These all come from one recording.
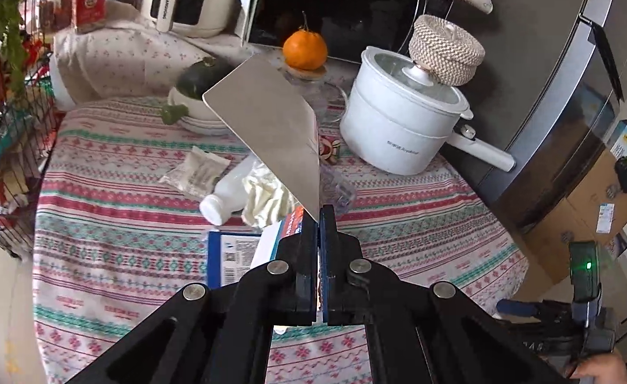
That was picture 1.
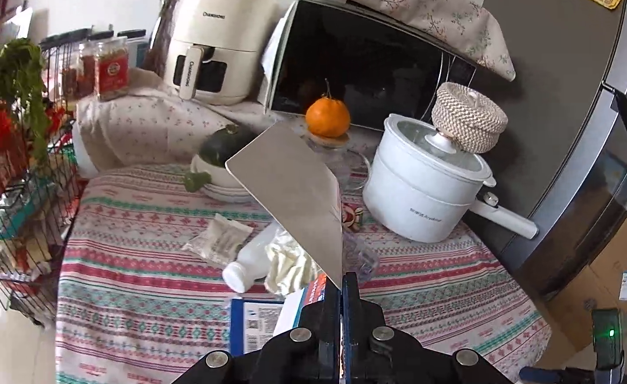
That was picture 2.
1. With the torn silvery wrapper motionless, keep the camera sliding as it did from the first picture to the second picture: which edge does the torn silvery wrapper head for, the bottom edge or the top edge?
the bottom edge
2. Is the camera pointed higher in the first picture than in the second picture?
no
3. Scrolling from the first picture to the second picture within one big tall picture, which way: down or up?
up
